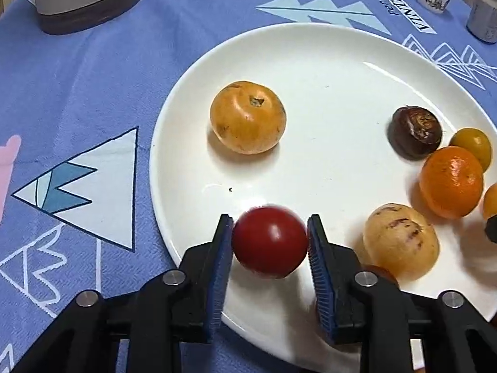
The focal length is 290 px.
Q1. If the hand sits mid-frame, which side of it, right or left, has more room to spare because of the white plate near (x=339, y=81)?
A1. left

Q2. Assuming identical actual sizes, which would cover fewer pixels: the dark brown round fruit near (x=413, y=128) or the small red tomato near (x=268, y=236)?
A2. the dark brown round fruit

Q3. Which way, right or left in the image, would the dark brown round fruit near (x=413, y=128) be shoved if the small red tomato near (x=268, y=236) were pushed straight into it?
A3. right

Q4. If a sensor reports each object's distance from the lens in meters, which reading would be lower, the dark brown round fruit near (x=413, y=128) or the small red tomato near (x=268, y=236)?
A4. the small red tomato

